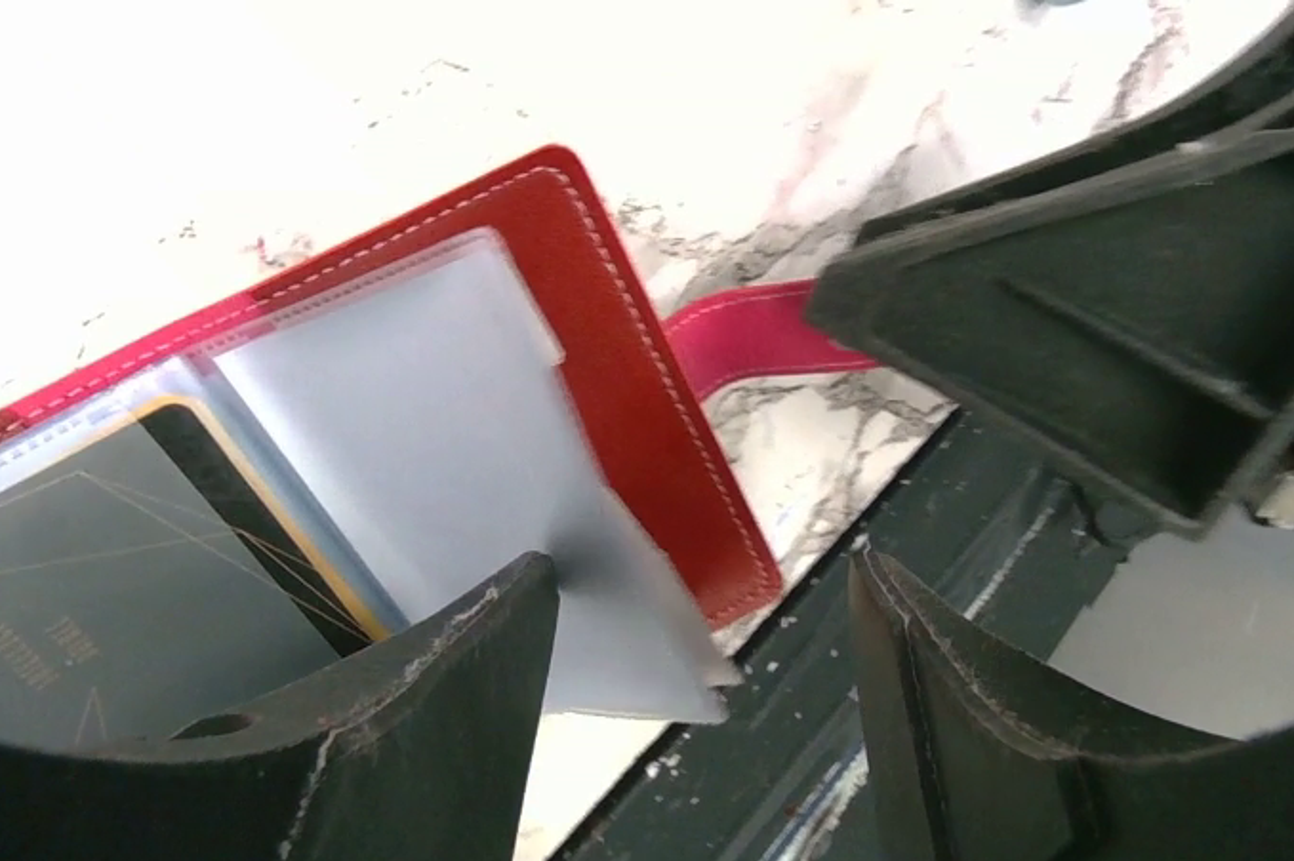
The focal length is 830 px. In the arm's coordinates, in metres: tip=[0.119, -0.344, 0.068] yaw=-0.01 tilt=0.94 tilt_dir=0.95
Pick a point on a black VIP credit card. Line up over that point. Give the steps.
Black VIP credit card: at (140, 600)
Spot straight below the gripper: (560, 519)
Gap right in the picture ~ -0.081 m
Gap up in the picture ~ -0.002 m
Picture right, in the arm's axes = (cos(yaw), sin(yaw)) = (cos(-0.01), sin(-0.01)) = (1.000, -0.010)
Picture up, in the arm's axes = (-sin(yaw), cos(yaw)) = (0.010, 1.000)
Move = gap right * picture right + gap up * picture up = -0.081 * (1.000, -0.010) + (-0.002) * (0.010, 1.000) = (-0.081, -0.001) m
Target = tip + move = (0.119, -0.344) + (-0.081, -0.001) = (0.038, -0.345) m
Distance to move = sqrt((-0.081)**2 + (-0.001)**2) = 0.081 m
Lined up before moving (within 0.02 m)? 0.081 >= 0.02, so no
